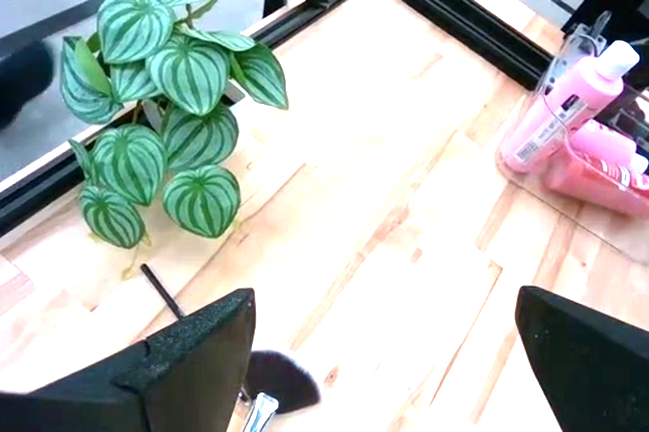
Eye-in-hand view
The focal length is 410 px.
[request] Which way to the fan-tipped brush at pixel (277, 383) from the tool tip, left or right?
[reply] left
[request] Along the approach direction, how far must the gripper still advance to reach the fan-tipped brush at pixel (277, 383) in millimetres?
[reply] 161 millimeters
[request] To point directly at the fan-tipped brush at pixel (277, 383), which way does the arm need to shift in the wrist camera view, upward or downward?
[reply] down
